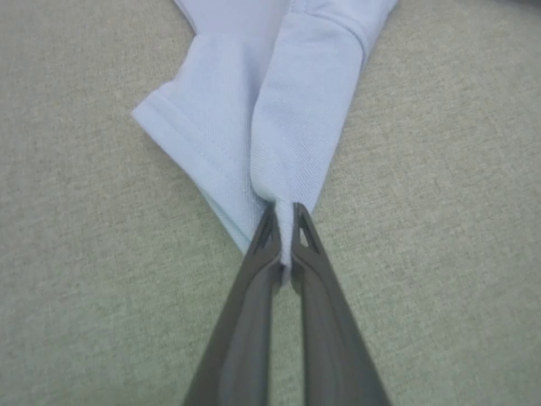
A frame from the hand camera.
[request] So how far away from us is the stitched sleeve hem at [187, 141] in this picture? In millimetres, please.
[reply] 126 millimetres
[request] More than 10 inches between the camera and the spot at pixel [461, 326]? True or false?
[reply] false
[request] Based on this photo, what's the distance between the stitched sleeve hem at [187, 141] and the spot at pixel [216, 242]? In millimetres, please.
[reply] 49 millimetres
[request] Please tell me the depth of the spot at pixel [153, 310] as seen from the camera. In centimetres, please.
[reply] 13 centimetres
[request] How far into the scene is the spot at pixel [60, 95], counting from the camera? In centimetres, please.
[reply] 16 centimetres
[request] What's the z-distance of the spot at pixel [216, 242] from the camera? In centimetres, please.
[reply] 13 centimetres
